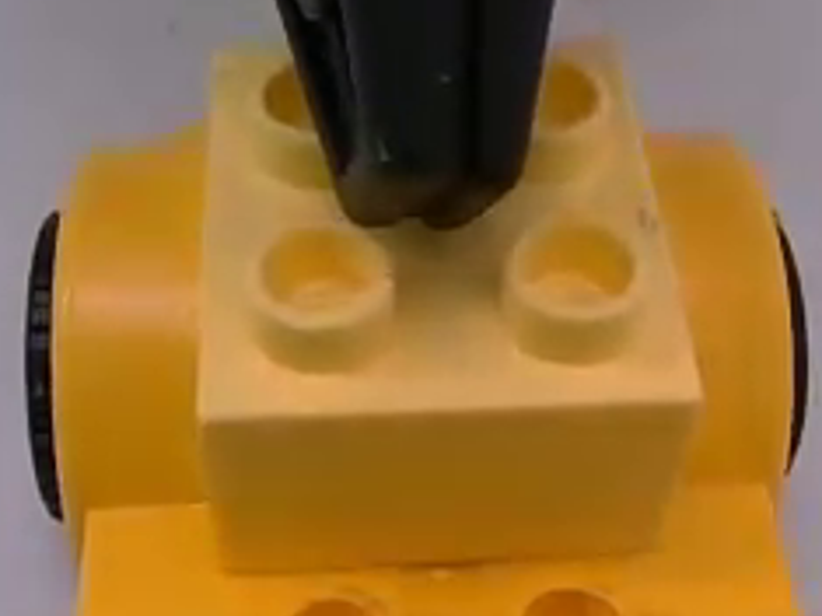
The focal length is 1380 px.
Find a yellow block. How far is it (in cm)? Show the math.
Pixel: (480, 393)
Edges: (202, 312), (681, 303)
Apparent span = sqrt((681 - 202)^2 + (312 - 303)^2) = 479 px
Physical span: about 3.1 cm
Depth = focal length * physical span / apparent span = 1380 * 3.1 / 479 = 8.9 cm
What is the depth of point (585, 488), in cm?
9.3
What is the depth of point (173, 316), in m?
0.100
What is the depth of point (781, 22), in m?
0.176
